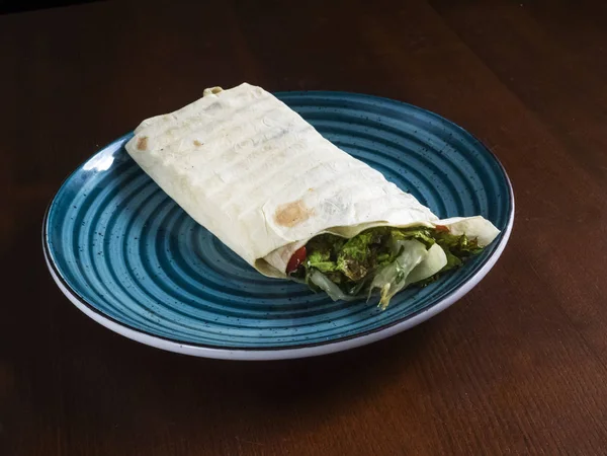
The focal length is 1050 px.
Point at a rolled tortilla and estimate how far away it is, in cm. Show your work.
Location: (271, 177)
Edge pixels: (135, 135), (490, 241)
Size in pixels = √((490 - 135)² + (241 - 135)²) = 370 px
Actual size ≈ 20.8 cm
Depth = focal length × actual size / size in pixels = 1050 × 20.8 / 370 = 59.0 cm
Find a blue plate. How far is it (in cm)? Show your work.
Location: (225, 291)
Edge pixels: (59, 283), (512, 194)
Size in pixels = √((512 - 59)² + (283 - 194)²) = 462 px
Actual size ≈ 25.6 cm
Depth = focal length × actual size / size in pixels = 1050 × 25.6 / 462 = 58.2 cm
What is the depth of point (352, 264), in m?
0.54
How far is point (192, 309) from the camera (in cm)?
54.7
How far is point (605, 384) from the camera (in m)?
0.50
